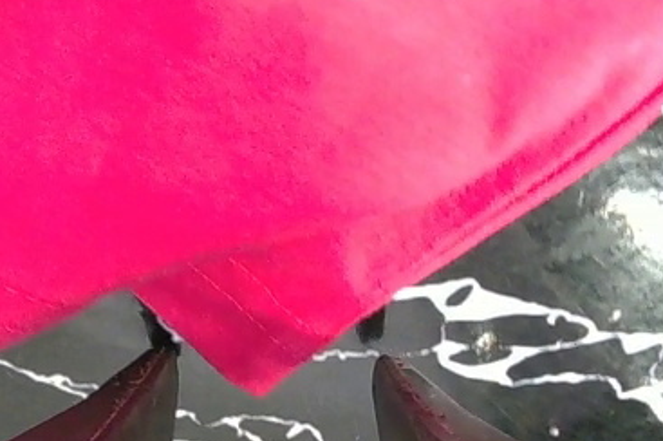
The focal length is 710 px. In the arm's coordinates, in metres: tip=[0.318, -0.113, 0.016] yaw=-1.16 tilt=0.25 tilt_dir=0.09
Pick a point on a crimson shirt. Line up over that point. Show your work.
Crimson shirt: pixel (244, 60)
Going straight down, the gripper lands at: (275, 374)
Offset right in the image ≈ -0.005 m
Offset up in the image ≈ 0.069 m
Image right, in the arm's axes = (cos(yaw), sin(yaw)) = (cos(-1.16), sin(-1.16)) = (0.399, -0.917)
Image up, in the arm's axes = (-sin(yaw), cos(yaw)) = (0.917, 0.399)
Move = offset right × image right + offset up × image up = -0.005 × (0.399, -0.917) + 0.069 × (0.917, 0.399) = (0.061, 0.032) m
Target = tip + move = (0.318, -0.113) + (0.061, 0.032) = (0.379, -0.081) m
Length of the move = √(0.061² + 0.032²) = 0.069 m
Lined up to begin with (within 0.02 m)? 0.069 ≥ 0.02, so no
